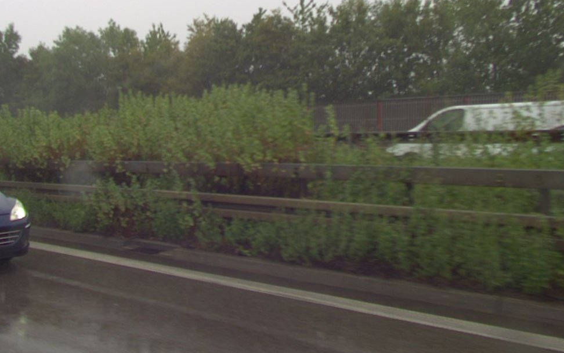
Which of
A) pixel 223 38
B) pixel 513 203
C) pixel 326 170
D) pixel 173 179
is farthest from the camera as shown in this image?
pixel 223 38

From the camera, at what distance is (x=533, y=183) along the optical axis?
239 inches

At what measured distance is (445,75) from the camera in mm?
28329

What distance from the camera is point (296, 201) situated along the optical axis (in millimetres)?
7251

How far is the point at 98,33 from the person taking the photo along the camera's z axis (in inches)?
1867

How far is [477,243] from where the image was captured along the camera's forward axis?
601 centimetres

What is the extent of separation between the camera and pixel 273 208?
24.4 feet

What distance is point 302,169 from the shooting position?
291 inches

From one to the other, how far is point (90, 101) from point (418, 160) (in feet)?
132

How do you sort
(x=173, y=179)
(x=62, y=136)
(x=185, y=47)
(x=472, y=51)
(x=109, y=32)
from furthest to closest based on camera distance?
1. (x=109, y=32)
2. (x=185, y=47)
3. (x=472, y=51)
4. (x=62, y=136)
5. (x=173, y=179)

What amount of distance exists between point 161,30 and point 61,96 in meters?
9.50

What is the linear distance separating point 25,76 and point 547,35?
4142 cm

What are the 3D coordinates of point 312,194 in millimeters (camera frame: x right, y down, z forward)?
(370, 218, 7719)

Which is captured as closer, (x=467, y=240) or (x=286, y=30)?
(x=467, y=240)

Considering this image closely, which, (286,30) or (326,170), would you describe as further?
(286,30)

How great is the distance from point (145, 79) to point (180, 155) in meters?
33.0

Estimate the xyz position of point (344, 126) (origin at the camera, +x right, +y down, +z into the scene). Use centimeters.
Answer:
(76, -63, 754)

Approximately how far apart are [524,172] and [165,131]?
511 cm

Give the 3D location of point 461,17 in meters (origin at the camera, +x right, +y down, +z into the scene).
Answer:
(8.65, -7.64, 29.81)

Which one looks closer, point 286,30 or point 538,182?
point 538,182

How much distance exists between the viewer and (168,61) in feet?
133

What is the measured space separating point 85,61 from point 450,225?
4199 cm

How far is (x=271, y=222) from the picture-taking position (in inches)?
290
